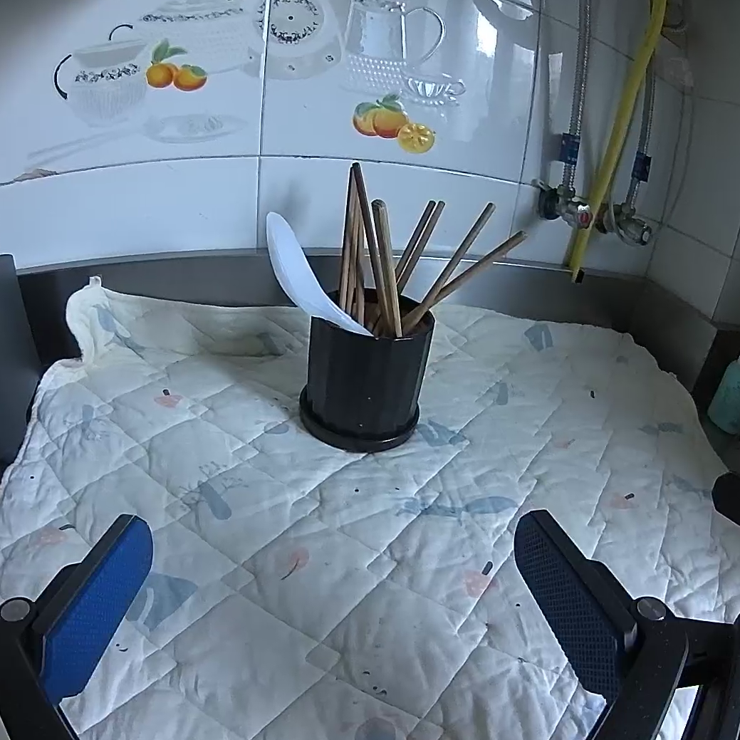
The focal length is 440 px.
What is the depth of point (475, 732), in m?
0.176
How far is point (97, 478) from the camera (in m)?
0.311
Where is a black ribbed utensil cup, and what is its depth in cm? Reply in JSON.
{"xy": [364, 382], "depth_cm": 34.2}
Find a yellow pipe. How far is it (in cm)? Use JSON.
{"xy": [637, 74], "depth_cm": 33.7}
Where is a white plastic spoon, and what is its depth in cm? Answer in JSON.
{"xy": [300, 285], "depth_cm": 29.9}
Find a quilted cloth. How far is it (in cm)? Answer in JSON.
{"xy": [332, 639], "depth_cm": 22.8}
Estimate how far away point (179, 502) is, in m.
0.305
